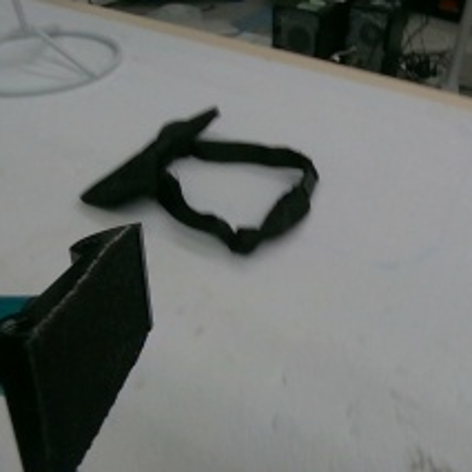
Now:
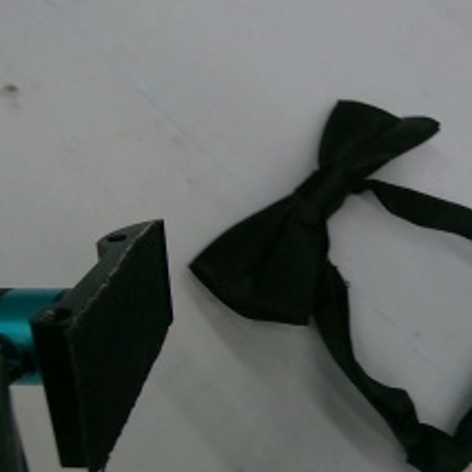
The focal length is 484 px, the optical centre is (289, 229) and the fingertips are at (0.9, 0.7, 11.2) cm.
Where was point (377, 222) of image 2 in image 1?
[199, 165]
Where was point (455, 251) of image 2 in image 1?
[249, 171]
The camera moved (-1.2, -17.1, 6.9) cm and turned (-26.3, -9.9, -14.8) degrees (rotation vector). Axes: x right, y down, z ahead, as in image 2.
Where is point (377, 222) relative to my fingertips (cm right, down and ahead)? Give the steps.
Match in image 1: (199, 165)
Lens distortion: small
Corrected for the turn = (199, 165) rotated by (26.3, 9.9, 14.8) degrees = (330, -105)
Shift in y = -105 − 222 = -327 px
Pixels from centre = -105 − 229 = -334 px
Depth = (focal length × move down − pixels from centre × move ahead) / shift = (484 × (-17.1) − (-334) × 6.9) / (-327) = (-8276.4 − (-2304.6)) / (-327) = -5971.8 / (-327) = 18.3 cm
Right of the camera = (x − centre x) × depth / focal length = (377 − 289) × 18.3 / 484 = 3.3 cm
Down from the camera = (y − centre y) × depth / focal length = (222 − 229) × 18.3 / 484 = -0.3 cm
From the fingertips = (right, down, depth) − fingertips = (3.3, -0.3, 18.3) − (0.9, 0.7, 11.2) = (2.4, -1.0, 7.1) cm
Is that point where the fingertips would close? no
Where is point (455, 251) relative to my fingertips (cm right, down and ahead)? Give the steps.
Match in image 1: (249, 171)
Lens distortion: small
Corrected for the turn = (249, 171) rotated by (26.3, 9.9, 14.8) degrees = (386, -84)
Shift in y = -84 − 251 = -335 px
Pixels from centre = -84 − 229 = -313 px
Depth = (focal length × move down − pixels from centre × move ahead) / shift = (484 × (-17.1) − (-313) × 6.9) / (-335) = (-8276.4 − (-2159.7)) / (-335) = -6116.7 / (-335) = 18.3 cm
Right of the camera = (x − centre x) × depth / focal length = (455 − 289) × 18.3 / 484 = 6.3 cm
Down from the camera = (y − centre y) × depth / focal length = (251 − 229) × 18.3 / 484 = 0.8 cm
From the fingertips = (right, down, depth) − fingertips = (6.3, 0.8, 18.3) − (0.9, 0.7, 11.2) = (5.4, 0.1, 7.1) cm
Is that point where the fingertips would close? no
